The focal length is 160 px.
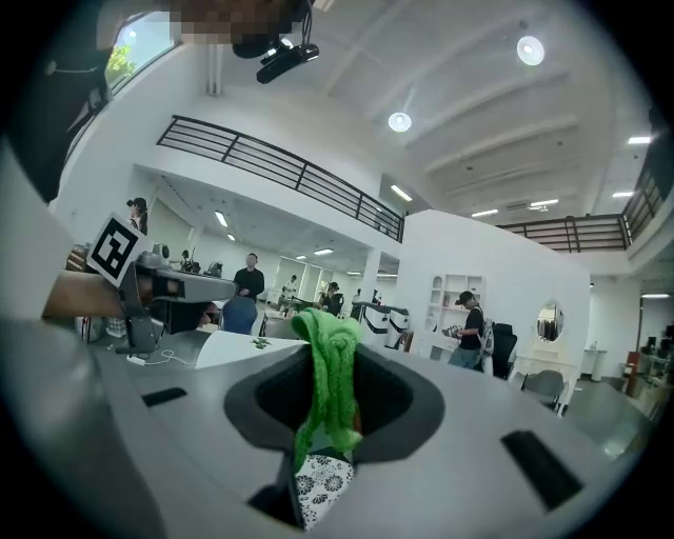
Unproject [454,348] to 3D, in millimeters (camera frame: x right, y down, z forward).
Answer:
(1747, 1209, 1892)

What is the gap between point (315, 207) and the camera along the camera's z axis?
279.8 cm

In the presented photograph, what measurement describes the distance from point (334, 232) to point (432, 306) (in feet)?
7.720

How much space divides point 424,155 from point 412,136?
81.9 cm

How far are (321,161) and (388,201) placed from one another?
3.272 m

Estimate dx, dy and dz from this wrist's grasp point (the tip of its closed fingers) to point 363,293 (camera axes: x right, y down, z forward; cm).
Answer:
(60.2, 50.6, 329.4)

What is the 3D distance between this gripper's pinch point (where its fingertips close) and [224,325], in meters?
2.146

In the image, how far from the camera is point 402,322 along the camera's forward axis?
9.717 ft

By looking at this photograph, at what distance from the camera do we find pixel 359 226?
3271 millimetres

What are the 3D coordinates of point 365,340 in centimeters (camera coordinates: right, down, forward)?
(50.5, 125.0, 256.0)

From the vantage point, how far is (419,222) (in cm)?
356.1

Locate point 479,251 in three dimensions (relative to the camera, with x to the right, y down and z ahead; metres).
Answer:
(2.513, -0.288, 2.237)

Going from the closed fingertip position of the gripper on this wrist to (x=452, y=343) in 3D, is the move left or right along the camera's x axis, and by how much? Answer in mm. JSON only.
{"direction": "right", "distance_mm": 1827}

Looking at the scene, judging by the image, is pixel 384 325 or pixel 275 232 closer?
pixel 384 325

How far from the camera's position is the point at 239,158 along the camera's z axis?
2.255 m

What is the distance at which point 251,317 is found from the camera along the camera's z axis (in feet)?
5.860

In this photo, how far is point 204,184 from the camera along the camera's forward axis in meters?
1.979

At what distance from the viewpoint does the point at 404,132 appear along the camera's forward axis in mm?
3536

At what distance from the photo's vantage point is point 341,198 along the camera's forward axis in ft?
11.118

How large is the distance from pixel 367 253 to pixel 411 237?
125.7cm

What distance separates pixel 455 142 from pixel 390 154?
2.018 metres

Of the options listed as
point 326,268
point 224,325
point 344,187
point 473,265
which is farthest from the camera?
point 326,268

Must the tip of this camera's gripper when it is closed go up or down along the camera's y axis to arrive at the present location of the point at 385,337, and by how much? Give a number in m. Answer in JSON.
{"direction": "down", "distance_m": 1.283}

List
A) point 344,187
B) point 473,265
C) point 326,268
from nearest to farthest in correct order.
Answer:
point 473,265, point 344,187, point 326,268

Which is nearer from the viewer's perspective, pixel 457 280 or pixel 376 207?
pixel 457 280

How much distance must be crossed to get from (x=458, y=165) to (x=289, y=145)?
5.096 metres

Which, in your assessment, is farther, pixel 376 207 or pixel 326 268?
pixel 326 268
